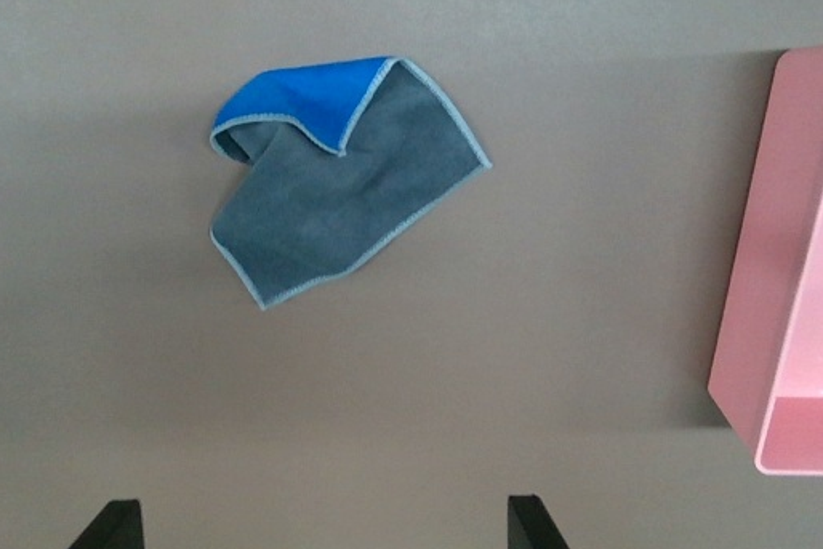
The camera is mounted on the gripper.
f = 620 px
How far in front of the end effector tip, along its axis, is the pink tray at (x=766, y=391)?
Approximately 29.4 centimetres.
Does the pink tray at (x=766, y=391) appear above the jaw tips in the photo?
Yes.
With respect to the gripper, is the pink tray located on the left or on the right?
I'm going with right.
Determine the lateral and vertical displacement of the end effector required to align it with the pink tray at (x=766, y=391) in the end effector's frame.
You'd move 31.5 centimetres right and 5.9 centimetres down.
